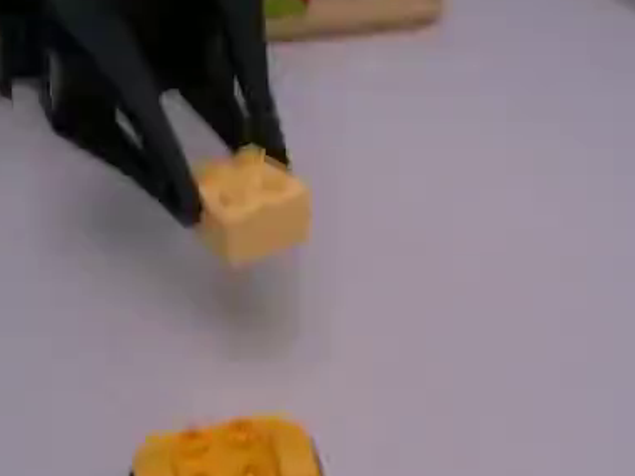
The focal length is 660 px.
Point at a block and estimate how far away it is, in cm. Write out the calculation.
Position in the image: (256, 204)
Edges: (200, 225), (302, 184)
Span in pixels = sqrt((302 - 200)**2 + (225 - 184)**2) = 110 px
Actual span ~ 3.5 cm
Depth = focal length * actual span / span in pixels = 660 * 3.5 / 110 = 21.0 cm
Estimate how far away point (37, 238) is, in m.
0.309
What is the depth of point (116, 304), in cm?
28.3
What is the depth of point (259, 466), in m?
0.207
